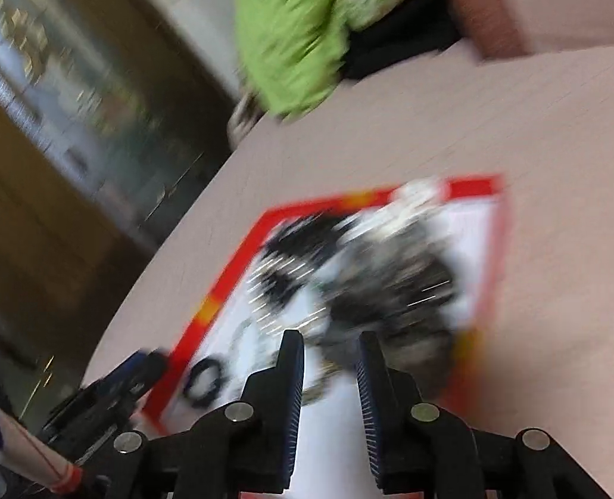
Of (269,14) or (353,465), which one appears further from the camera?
(269,14)

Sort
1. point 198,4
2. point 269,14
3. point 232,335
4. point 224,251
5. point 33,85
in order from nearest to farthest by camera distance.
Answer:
point 232,335
point 224,251
point 269,14
point 33,85
point 198,4

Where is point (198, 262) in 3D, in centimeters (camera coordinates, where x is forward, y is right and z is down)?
(52.2, -15.9, 1.9)

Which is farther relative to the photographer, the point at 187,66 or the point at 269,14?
the point at 187,66

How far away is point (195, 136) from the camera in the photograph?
1.118 metres

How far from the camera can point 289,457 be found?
0.073m

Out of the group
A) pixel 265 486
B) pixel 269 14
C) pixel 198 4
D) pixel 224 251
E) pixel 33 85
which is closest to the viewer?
pixel 265 486

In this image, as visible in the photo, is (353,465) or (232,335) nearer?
(353,465)

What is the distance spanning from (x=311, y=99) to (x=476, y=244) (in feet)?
1.629

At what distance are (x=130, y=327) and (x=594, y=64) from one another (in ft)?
2.500

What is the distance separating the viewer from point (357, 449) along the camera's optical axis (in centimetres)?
19.4

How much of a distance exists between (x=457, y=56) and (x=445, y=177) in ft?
1.075

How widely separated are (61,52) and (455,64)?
105.7 cm

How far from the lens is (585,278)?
7.06 inches

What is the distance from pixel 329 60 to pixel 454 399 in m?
0.633

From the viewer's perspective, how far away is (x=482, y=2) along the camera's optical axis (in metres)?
0.408

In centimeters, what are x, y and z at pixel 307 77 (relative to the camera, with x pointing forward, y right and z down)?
(62.7, -0.3, -31.7)

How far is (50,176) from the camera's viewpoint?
2.672 ft

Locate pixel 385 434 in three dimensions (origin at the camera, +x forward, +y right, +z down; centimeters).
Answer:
(7.4, 1.7, 4.2)

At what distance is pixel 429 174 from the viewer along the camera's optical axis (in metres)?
0.346

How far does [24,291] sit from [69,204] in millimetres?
273

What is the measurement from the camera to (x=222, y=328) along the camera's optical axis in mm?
358

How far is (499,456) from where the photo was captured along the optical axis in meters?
0.064
